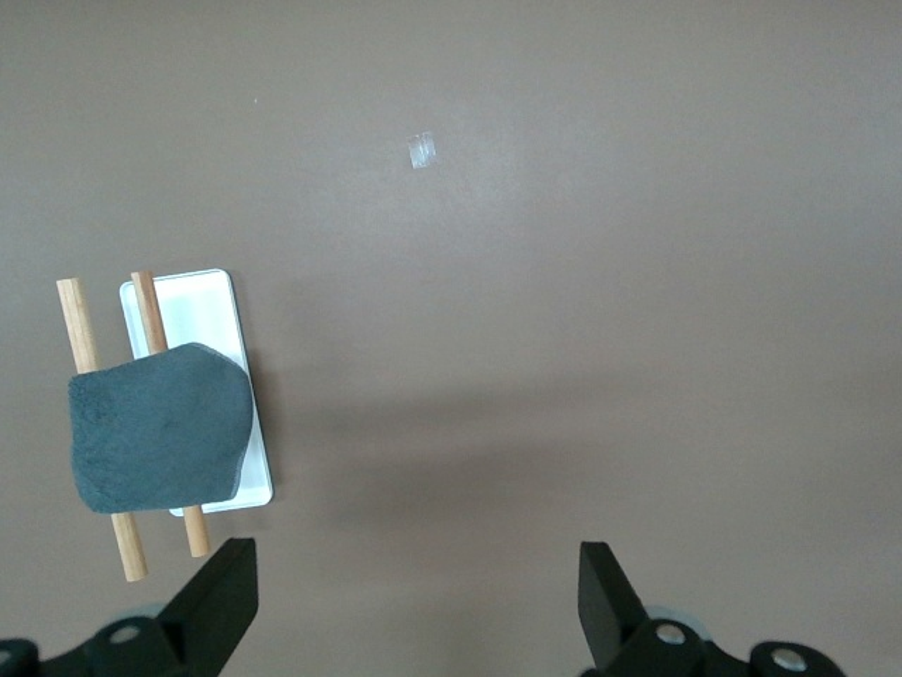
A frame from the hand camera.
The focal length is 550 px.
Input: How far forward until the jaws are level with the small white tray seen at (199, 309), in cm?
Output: ~37.3 cm
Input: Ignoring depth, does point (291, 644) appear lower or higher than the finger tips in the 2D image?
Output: lower
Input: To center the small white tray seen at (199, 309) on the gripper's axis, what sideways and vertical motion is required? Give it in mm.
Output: left: 240 mm, then up: 64 mm
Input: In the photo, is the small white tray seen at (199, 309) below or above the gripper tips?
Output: above
